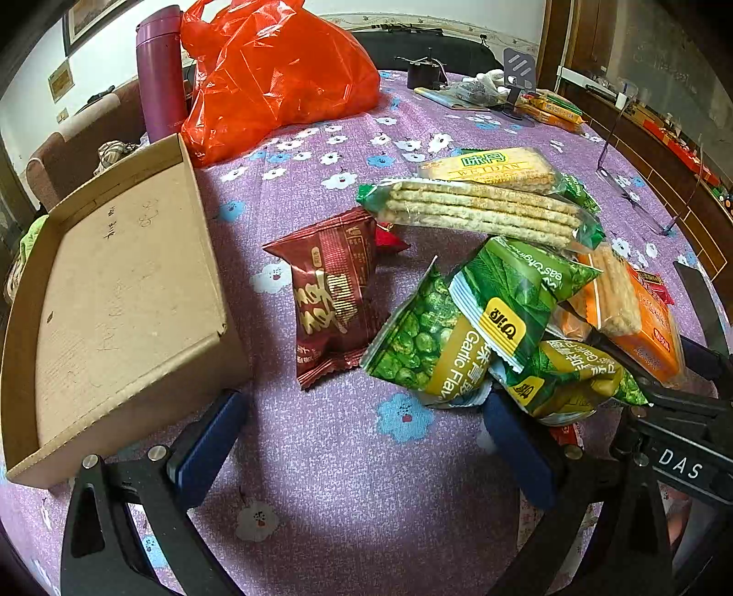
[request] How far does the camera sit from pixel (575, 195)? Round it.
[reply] It's about 6 in away.
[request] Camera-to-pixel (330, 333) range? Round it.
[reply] Roughly 4 in from the viewpoint.
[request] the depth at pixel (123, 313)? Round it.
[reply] Roughly 5 in from the viewpoint.
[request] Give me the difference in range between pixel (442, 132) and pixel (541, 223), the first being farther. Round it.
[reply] by 5 in
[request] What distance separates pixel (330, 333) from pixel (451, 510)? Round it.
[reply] I'd say 3 in.
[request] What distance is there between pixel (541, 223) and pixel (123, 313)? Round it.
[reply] Around 9 in, point to point.
